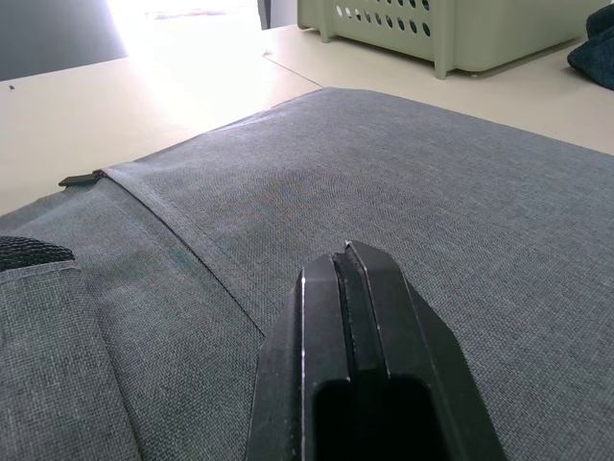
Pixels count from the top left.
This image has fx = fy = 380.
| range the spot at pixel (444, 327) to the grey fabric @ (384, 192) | 107 mm |
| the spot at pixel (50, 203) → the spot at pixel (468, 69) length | 364 mm |
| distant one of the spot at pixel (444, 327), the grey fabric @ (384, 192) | the grey fabric @ (384, 192) |
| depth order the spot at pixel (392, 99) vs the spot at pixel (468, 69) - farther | the spot at pixel (468, 69) |
